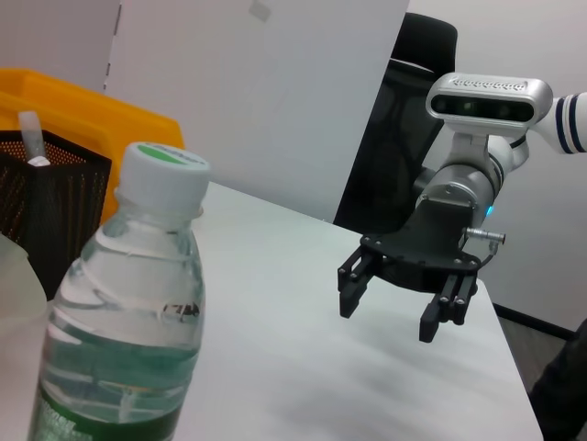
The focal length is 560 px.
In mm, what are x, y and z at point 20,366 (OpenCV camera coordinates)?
(-163, 88, 345)

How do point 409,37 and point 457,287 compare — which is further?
point 409,37

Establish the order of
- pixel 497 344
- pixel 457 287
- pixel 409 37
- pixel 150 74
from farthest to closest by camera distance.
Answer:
pixel 409 37, pixel 150 74, pixel 497 344, pixel 457 287

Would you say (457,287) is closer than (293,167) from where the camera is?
Yes

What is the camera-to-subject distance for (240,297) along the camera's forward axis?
51.9cm

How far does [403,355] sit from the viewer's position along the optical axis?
1.662 ft

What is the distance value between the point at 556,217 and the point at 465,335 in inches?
82.79

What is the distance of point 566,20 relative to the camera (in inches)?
86.59

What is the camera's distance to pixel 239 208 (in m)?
0.774

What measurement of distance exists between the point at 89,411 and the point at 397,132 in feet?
7.169

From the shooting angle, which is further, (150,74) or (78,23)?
(150,74)

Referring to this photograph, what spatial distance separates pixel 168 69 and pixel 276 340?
529 mm

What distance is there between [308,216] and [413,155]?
1540 millimetres

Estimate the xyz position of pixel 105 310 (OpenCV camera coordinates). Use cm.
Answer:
(-6.4, 3.1, 19.6)

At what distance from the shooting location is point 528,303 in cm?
257.5

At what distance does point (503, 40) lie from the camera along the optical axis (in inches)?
88.30

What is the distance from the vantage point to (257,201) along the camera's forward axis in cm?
82.7

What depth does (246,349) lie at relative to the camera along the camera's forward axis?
43.6 centimetres

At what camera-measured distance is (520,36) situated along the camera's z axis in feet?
7.325

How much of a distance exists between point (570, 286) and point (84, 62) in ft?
7.827

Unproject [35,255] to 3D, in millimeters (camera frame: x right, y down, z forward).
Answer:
(-174, 23, 389)

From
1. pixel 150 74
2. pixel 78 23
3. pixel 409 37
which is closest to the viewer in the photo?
pixel 78 23

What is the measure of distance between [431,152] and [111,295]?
7.626 feet
